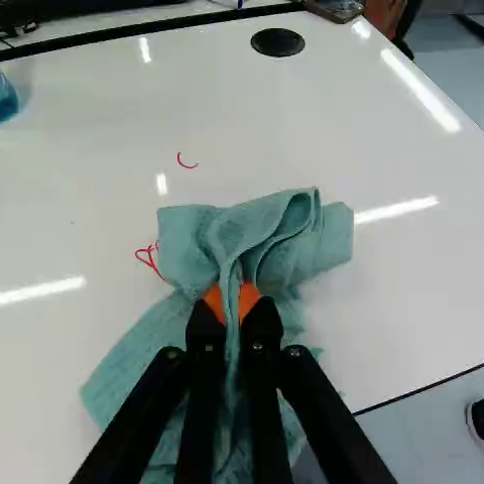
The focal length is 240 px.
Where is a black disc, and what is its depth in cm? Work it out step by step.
Location: (276, 42)
Edge pixels: (251, 42), (305, 42)
Size in the image = 305 - 251 = 54 px
Actual size ≈ 8.9 cm
Depth = focal length · actual size / size in the image = 240 · 8.9 / 54 = 39.6 cm
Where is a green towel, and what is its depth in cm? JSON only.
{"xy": [274, 241], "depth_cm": 16.2}
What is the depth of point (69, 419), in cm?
17.4
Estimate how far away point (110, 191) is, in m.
0.270
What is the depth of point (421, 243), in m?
0.238
